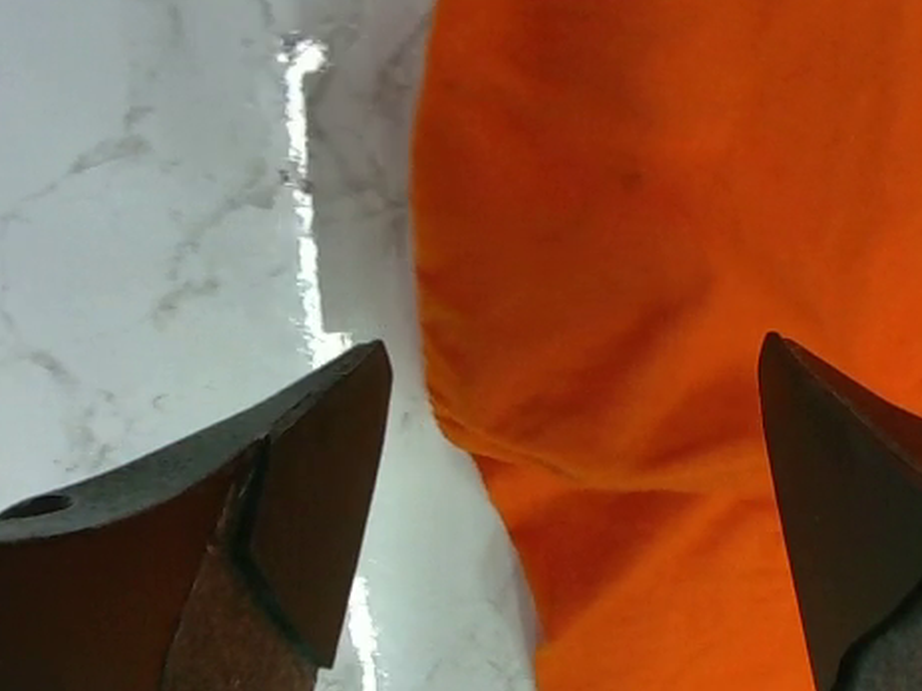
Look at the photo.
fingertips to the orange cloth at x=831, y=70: 0.089 meters
